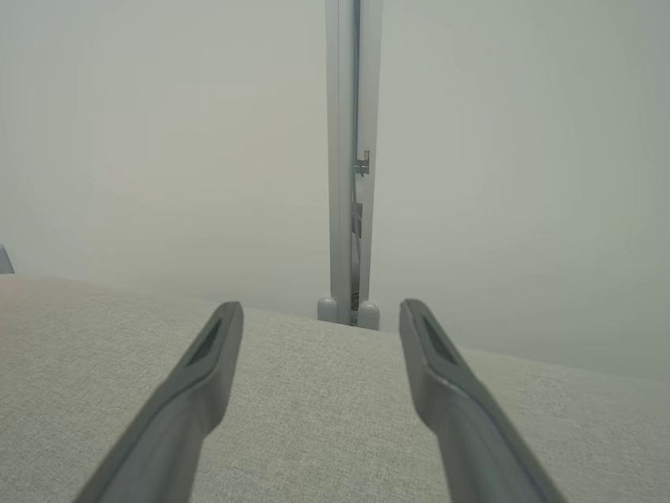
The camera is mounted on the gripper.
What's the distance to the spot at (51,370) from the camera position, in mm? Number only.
313
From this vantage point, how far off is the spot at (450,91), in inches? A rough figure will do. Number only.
21
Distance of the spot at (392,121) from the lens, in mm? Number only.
574
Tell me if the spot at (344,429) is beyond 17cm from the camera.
Yep.
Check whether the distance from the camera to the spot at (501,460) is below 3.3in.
Yep.
